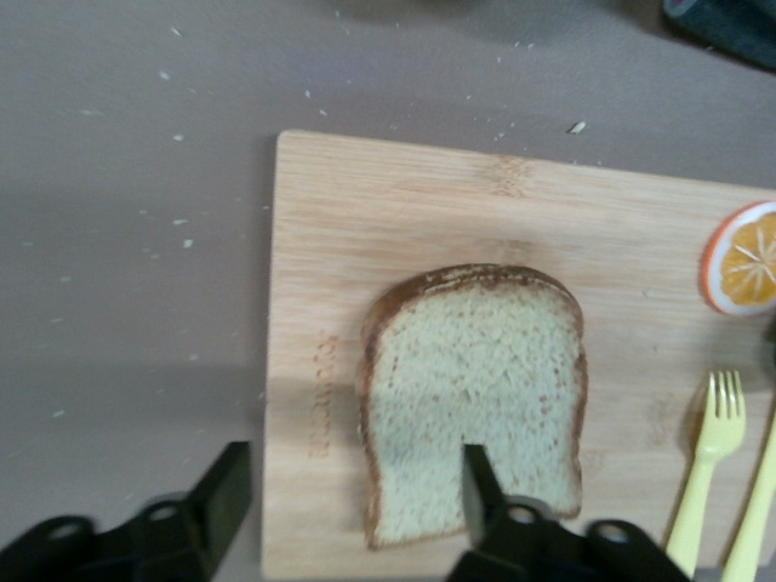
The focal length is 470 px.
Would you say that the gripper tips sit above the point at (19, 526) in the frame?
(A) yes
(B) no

(A)

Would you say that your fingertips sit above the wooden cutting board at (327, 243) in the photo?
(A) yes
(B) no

(B)

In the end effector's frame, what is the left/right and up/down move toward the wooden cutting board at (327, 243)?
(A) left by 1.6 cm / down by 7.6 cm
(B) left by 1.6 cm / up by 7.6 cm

(B)

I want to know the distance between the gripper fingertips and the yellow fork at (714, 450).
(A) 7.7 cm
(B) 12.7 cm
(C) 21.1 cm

(C)

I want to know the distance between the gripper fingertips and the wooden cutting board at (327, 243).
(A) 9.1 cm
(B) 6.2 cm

(A)

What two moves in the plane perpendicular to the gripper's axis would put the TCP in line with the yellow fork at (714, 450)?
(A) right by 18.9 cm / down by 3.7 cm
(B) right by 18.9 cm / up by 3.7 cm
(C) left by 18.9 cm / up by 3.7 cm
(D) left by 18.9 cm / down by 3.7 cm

(A)

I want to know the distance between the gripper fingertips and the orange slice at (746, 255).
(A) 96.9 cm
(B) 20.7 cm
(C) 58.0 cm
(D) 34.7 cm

(B)

